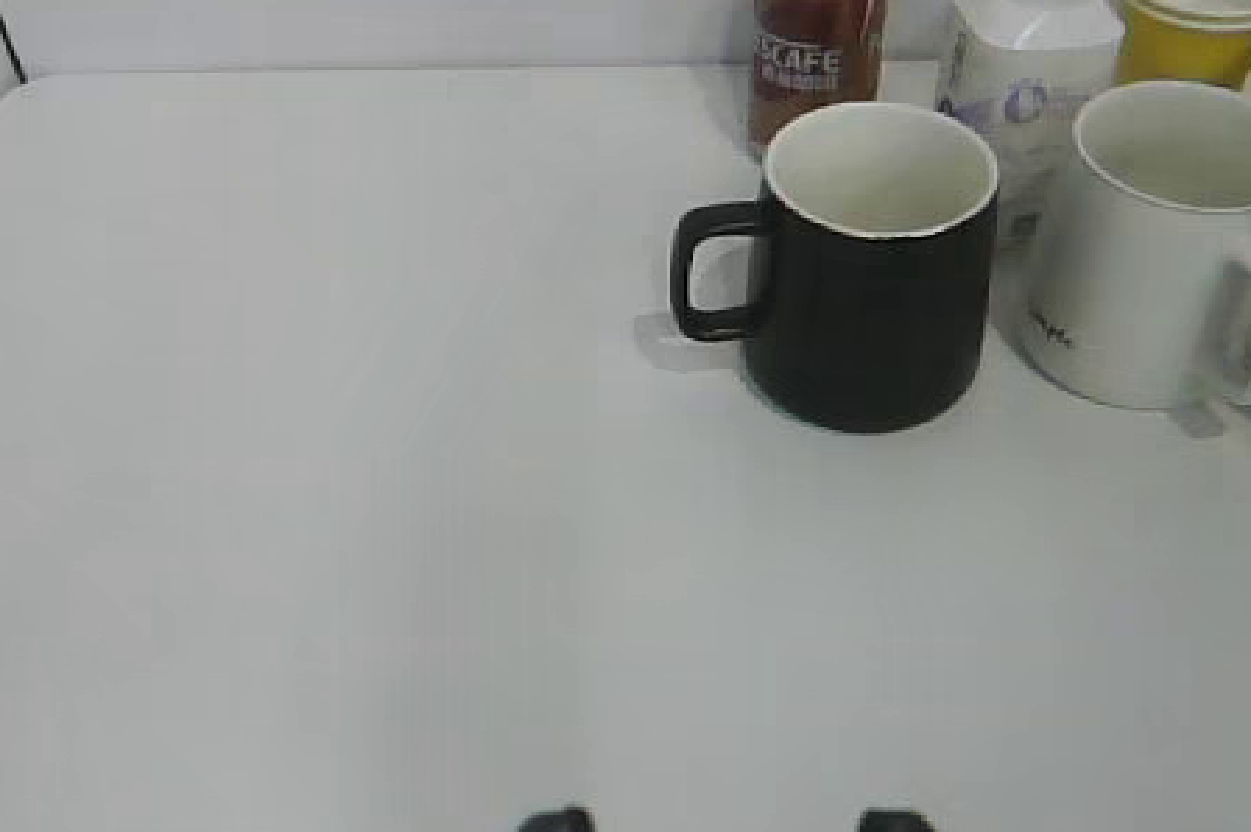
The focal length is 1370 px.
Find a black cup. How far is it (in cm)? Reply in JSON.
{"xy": [869, 269], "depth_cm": 43.7}
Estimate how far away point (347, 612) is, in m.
0.433
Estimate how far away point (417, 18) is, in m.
0.661
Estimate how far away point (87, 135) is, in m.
0.633
